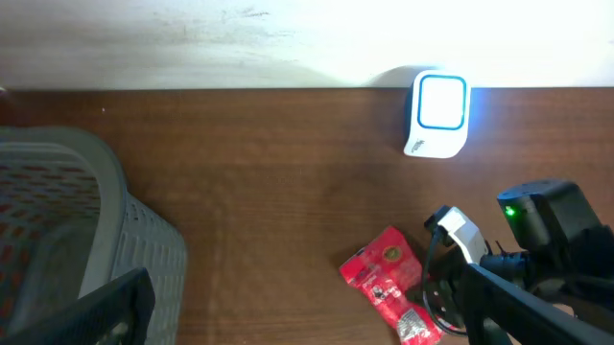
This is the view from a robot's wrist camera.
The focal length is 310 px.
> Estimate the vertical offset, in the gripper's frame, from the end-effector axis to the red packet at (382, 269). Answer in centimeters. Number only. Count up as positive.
-25.6
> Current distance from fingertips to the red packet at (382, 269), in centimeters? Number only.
39.2
